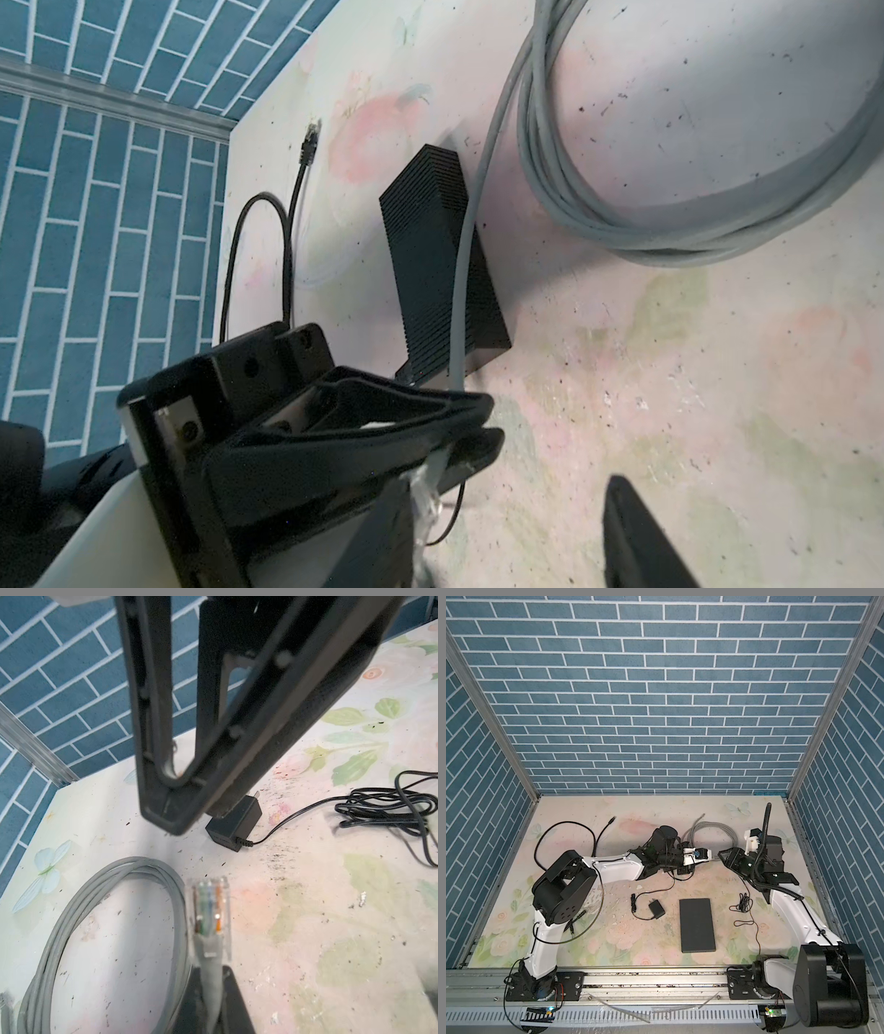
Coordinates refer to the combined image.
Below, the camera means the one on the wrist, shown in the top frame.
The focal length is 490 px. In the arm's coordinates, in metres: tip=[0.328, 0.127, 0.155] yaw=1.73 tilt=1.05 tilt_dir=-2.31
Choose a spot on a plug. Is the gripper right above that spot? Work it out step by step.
Plug: at (426, 487)
Spot straight below the gripper: (764, 437)
Error right in the picture ≈ -0.044 m
Error up in the picture ≈ -0.006 m
Picture right, in the arm's axes = (cos(yaw), sin(yaw)) = (cos(1.73), sin(1.73)) = (-0.159, 0.987)
Picture up, in the arm's axes = (-sin(yaw), cos(yaw)) = (-0.987, -0.159)
Move = error right × picture right + error up × picture up = -0.044 × (-0.159, 0.987) + (-0.006) × (-0.987, -0.159) = (0.013, -0.042) m
Target = tip + move = (0.328, 0.127) + (0.013, -0.042) = (0.341, 0.085) m
Distance to move = √(0.013² + (-0.042)²) = 0.044 m
Lined up (within 0.02 m)? 0.044 ≥ 0.02, so no
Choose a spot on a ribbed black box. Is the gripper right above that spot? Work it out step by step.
Ribbed black box: at (439, 259)
Spot straight below the gripper: (764, 437)
Error right in the picture ≈ -0.167 m
Error up in the picture ≈ 0.087 m
Picture right, in the arm's axes = (cos(yaw), sin(yaw)) = (cos(1.73), sin(1.73)) = (-0.159, 0.987)
Picture up, in the arm's axes = (-sin(yaw), cos(yaw)) = (-0.987, -0.159)
Move = error right × picture right + error up × picture up = -0.167 × (-0.159, 0.987) + 0.087 × (-0.987, -0.159) = (-0.059, -0.179) m
Target = tip + move = (0.328, 0.127) + (-0.059, -0.179) = (0.269, -0.052) m
Distance to move = √((-0.059)² + (-0.179)²) = 0.188 m
Lined up (within 0.02 m)? 0.188 ≥ 0.02, so no
